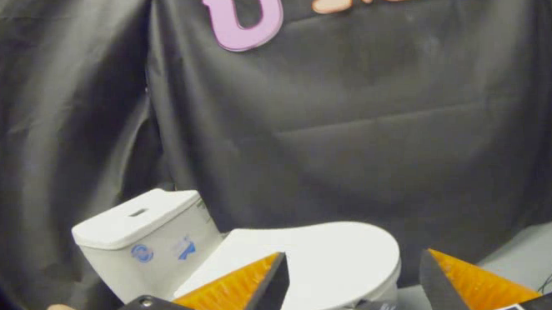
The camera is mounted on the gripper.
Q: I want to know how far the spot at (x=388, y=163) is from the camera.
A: Its depth is about 67.1 cm.
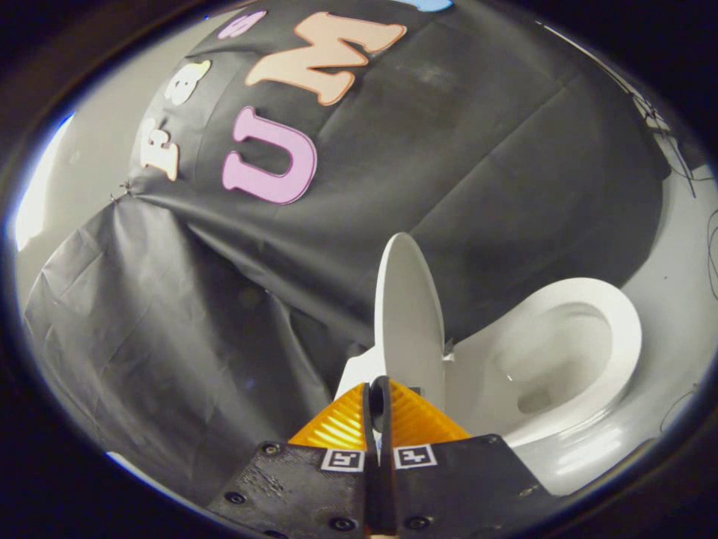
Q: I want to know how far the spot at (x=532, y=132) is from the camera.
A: Its depth is about 30.2 cm.
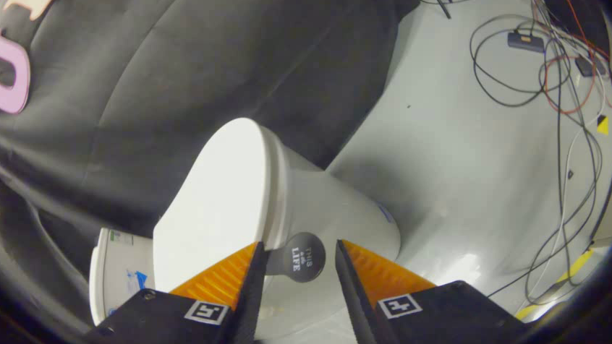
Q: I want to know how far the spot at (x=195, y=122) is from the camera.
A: Its depth is about 43.3 cm.
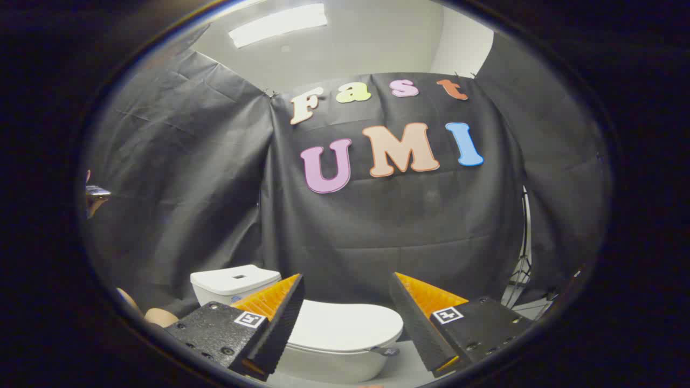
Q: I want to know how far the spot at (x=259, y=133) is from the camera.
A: Its depth is about 82.9 cm.
